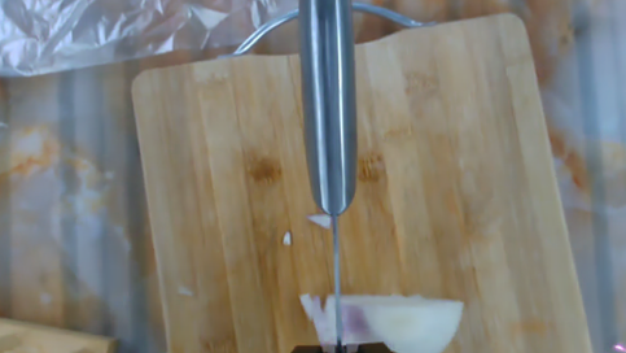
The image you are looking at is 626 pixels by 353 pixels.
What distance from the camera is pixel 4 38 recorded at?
37.1 centimetres

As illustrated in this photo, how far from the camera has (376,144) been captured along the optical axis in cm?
34.3

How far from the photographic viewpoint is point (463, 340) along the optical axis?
0.328 meters

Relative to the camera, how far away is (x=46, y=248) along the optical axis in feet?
1.186

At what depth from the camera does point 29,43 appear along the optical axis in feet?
1.212

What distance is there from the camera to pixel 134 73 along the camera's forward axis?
36.8 cm

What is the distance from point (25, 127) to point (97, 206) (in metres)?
0.066

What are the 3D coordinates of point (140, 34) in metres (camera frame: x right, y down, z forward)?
(-0.102, -0.084, 0.359)

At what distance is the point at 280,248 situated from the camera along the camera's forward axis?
338 millimetres

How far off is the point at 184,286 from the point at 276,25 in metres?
0.166

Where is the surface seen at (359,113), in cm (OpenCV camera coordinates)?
(2.8, -3.7, 34.6)

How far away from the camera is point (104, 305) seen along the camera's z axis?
1.167 feet

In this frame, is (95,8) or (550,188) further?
(95,8)

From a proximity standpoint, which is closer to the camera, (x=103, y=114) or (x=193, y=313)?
(x=193, y=313)

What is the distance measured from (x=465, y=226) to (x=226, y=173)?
143 mm

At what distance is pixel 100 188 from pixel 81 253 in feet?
0.133

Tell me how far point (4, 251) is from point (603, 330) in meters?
0.364

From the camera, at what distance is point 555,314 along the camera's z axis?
0.328m

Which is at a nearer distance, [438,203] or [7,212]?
[438,203]

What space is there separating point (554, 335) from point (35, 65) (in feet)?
1.141

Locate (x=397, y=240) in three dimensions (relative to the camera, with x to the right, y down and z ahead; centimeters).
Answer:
(4.9, 3.7, 33.6)
